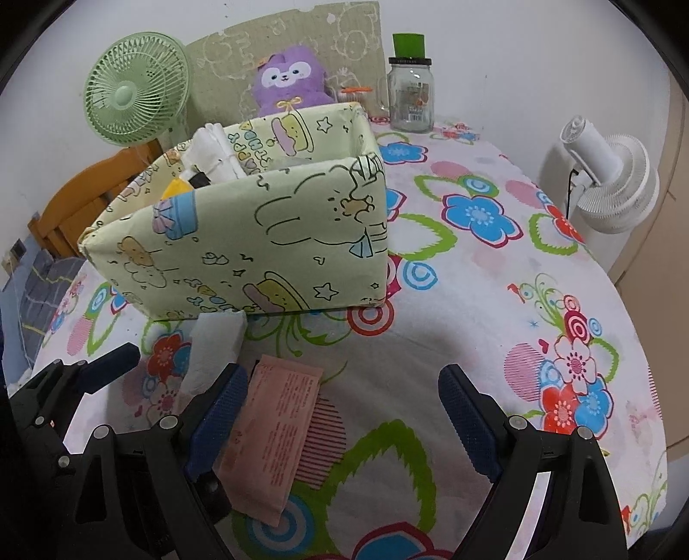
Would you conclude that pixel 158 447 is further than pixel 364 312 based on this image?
No

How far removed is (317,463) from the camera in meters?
0.11

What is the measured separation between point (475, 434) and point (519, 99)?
2.281 feet

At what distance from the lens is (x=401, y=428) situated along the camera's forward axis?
0.392ft

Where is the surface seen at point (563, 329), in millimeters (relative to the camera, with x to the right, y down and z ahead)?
(152, 24, 135)

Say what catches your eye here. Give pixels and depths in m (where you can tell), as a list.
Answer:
- green lid (409, 45)
- flat pink packet (276, 427): 0.120 m
- green fan (134, 91)
- pale green cartoon-print box (259, 241): 0.118 m
- purple plush (289, 78): 0.334 m
- white fan (612, 181)

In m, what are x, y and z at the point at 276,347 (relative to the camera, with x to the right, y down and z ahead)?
(-0.040, 0.032, 0.158)

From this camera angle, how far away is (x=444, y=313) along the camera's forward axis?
0.16m

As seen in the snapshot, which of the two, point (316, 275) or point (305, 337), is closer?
point (316, 275)

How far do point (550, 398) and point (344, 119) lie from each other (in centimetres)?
25.9

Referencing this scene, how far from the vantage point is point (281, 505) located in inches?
3.77

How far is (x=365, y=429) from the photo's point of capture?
0.12m

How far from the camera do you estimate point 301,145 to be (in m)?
0.21

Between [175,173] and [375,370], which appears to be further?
[175,173]

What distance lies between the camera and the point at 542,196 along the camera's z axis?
23.8 centimetres

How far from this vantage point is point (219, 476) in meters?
0.10

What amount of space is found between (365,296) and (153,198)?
0.20 m

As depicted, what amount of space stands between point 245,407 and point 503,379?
0.473 ft
